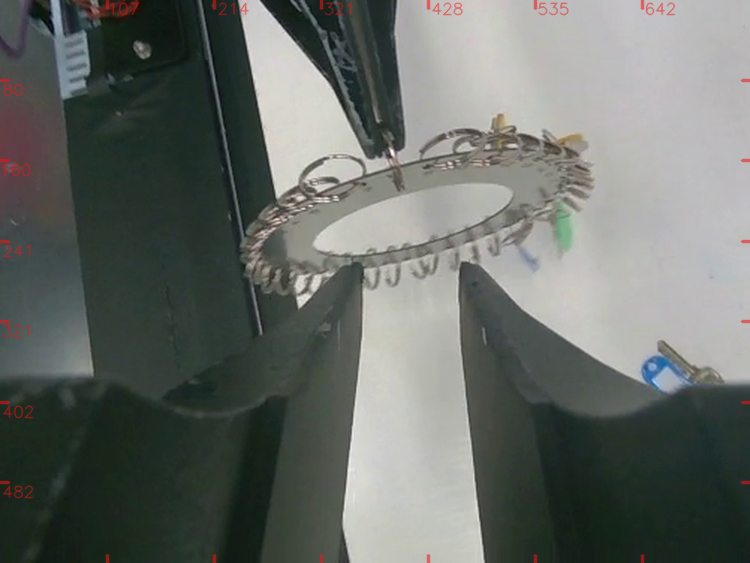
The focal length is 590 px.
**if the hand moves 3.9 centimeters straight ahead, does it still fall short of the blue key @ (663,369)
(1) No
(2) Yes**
2

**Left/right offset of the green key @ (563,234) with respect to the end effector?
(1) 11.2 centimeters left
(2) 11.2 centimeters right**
2

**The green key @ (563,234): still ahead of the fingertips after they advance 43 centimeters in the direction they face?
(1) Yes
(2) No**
2

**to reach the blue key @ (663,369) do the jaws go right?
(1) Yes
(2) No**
1

